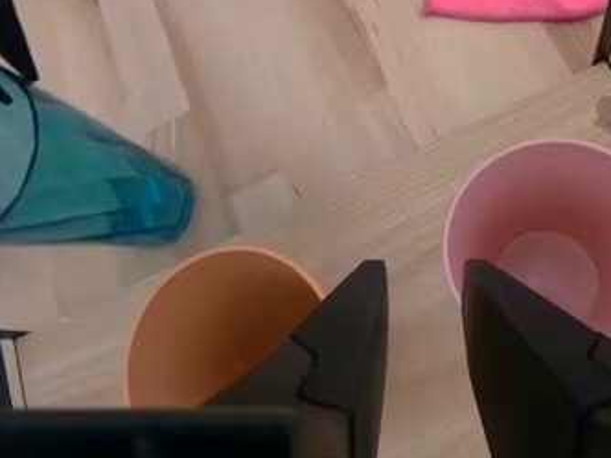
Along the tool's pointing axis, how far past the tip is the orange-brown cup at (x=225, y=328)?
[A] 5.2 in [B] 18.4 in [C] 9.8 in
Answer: [A] 5.2 in
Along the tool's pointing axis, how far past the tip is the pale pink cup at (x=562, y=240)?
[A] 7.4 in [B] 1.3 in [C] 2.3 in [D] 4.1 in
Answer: [A] 7.4 in
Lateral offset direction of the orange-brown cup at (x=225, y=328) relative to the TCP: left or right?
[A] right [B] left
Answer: [B] left
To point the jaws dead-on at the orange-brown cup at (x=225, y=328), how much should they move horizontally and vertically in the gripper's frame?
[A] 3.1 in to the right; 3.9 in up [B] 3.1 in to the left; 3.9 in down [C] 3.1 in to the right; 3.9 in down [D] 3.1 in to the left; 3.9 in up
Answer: [B] 3.1 in to the left; 3.9 in down
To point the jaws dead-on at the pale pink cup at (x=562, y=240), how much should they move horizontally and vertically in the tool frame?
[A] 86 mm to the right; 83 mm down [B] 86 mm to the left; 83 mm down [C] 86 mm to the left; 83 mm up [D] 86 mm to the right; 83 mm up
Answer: [A] 86 mm to the right; 83 mm down
